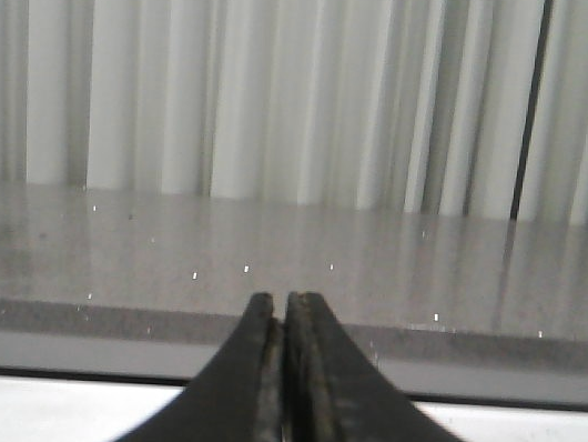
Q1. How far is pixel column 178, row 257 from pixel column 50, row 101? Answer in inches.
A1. ~23.7 inches.

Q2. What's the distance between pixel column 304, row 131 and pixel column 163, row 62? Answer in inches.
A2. ~12.8 inches.

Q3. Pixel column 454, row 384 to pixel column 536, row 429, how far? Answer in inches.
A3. ~3.6 inches.

